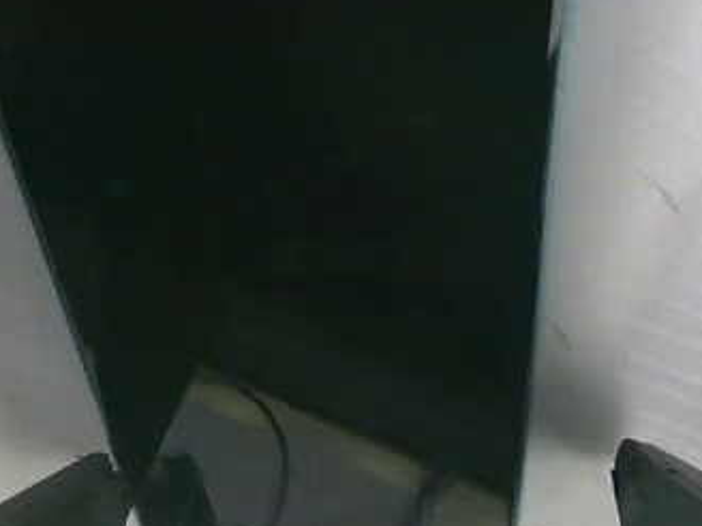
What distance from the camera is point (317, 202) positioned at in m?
0.116

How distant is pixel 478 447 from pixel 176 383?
52 millimetres

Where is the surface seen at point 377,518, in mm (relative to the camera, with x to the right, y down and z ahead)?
(5, 48, 153)

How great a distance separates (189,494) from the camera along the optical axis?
151mm

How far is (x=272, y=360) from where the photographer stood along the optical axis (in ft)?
0.433

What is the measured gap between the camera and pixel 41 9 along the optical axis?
103 mm

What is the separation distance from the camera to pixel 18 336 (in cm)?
13.9

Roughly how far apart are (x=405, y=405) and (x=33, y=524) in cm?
5.9

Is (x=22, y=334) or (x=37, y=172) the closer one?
(x=37, y=172)

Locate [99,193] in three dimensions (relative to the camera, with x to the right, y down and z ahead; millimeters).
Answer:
(-34, -9, 116)

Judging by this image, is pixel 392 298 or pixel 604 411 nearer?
pixel 392 298

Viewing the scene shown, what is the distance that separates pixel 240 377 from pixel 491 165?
0.174 feet

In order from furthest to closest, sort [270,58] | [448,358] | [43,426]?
[43,426] > [448,358] > [270,58]

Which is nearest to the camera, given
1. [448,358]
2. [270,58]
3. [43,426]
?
[270,58]

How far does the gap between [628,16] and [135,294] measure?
0.078 m

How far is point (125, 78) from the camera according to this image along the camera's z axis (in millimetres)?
107

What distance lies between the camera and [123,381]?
13.6cm

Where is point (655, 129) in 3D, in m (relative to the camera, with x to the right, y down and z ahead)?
(0.042, -0.018, 0.116)

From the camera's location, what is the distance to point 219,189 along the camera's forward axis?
0.115 metres

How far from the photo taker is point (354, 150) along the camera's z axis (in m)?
0.111

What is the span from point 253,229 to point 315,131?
0.018 metres

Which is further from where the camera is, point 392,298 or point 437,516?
point 437,516
